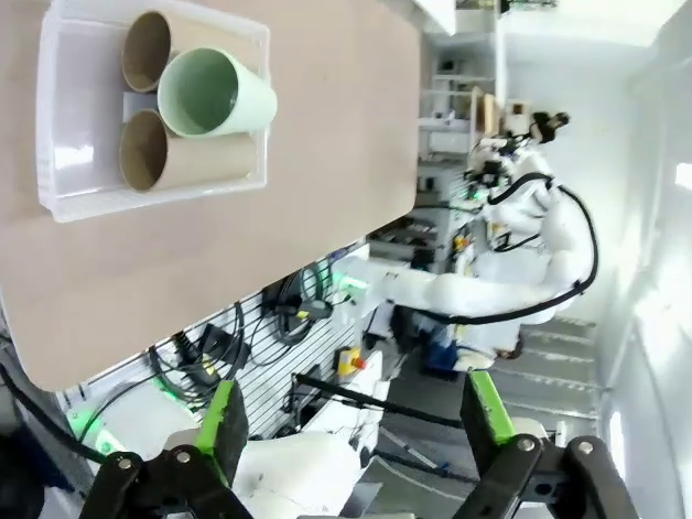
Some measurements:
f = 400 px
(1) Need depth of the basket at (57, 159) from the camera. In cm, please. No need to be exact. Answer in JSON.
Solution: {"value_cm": 31}
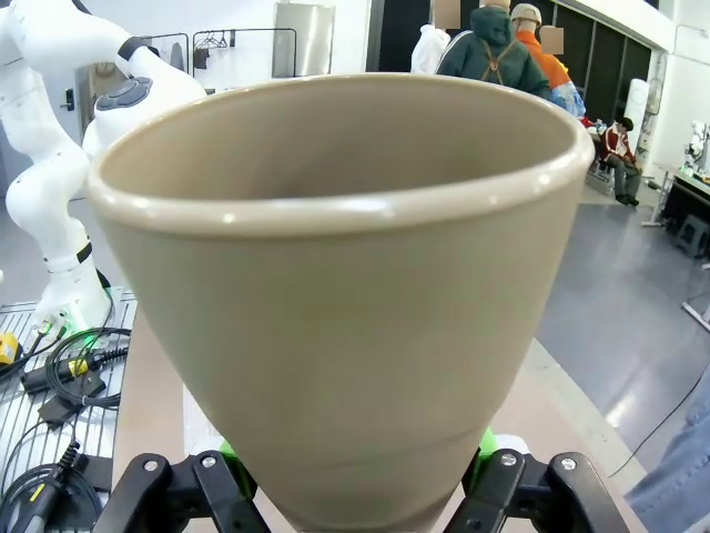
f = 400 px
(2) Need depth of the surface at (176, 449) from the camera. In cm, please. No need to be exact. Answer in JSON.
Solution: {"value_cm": 42}
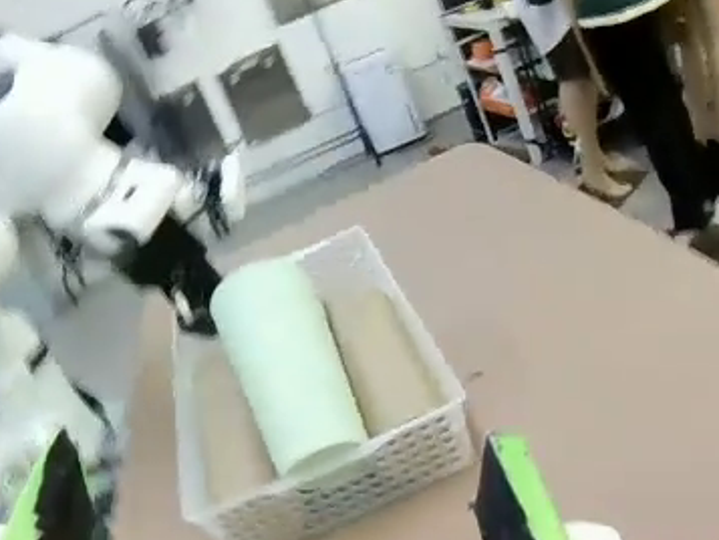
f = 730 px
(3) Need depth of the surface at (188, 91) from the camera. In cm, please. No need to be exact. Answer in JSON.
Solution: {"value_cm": 395}
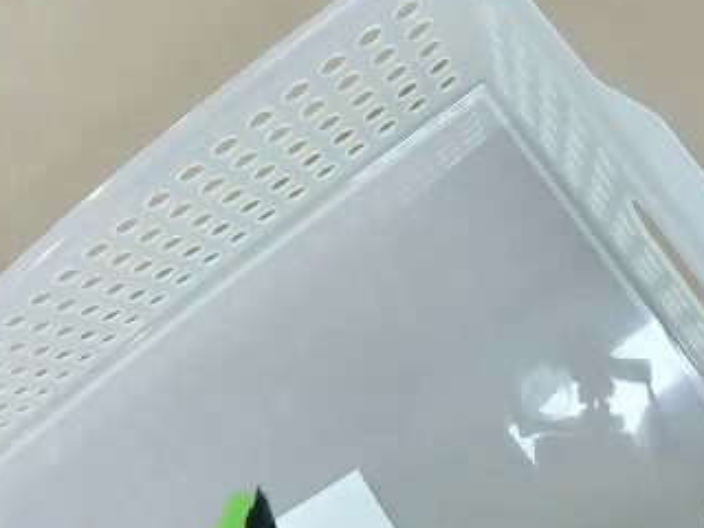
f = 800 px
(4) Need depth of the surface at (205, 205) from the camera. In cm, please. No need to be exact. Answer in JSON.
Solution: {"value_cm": 23}
